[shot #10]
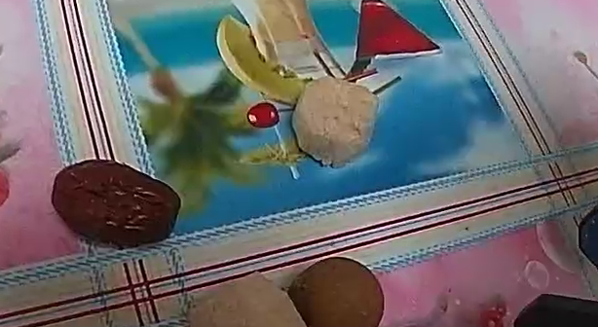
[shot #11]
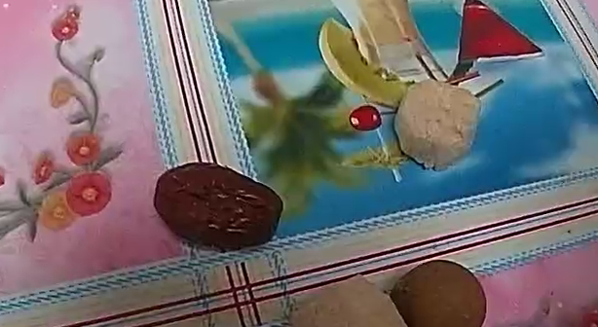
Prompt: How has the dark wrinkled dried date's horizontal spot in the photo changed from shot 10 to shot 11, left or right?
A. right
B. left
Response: A.

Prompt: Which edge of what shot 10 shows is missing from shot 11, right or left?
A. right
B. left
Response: A.

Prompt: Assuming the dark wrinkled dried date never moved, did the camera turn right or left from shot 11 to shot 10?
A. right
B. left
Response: A.

